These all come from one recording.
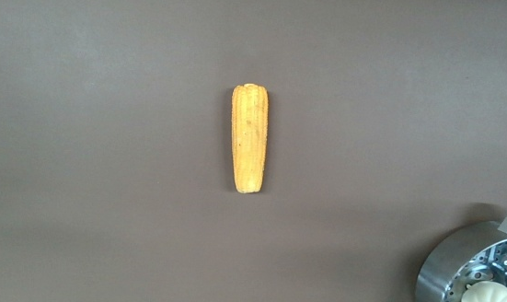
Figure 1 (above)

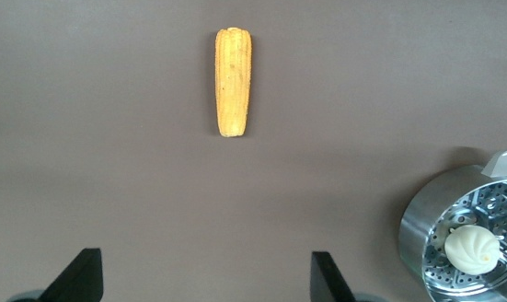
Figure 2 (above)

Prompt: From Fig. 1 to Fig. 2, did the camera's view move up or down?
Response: down

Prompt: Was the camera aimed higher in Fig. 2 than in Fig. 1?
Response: no

